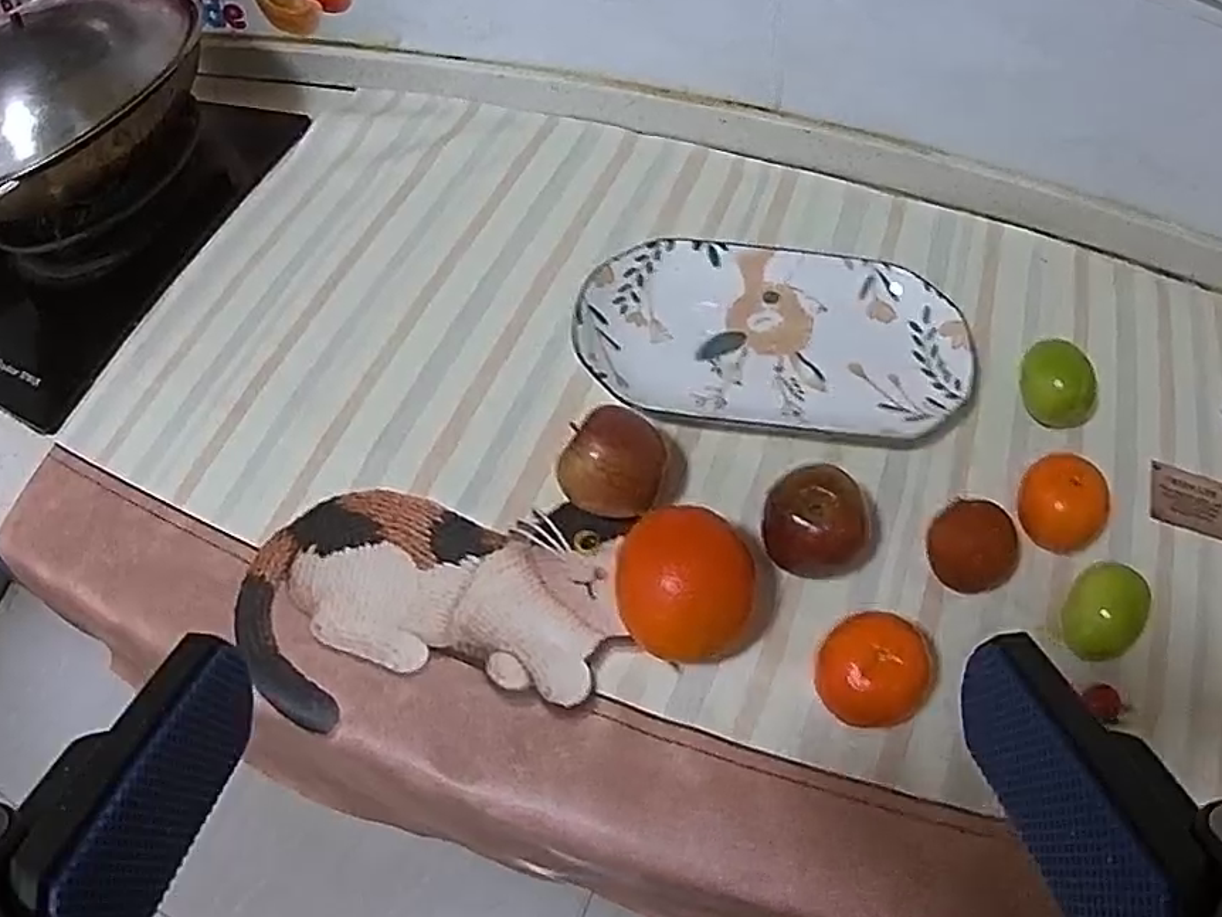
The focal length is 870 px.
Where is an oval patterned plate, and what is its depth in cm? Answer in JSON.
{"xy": [776, 339], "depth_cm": 60.6}
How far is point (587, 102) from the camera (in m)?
0.76
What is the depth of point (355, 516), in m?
0.54
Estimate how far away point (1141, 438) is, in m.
0.55
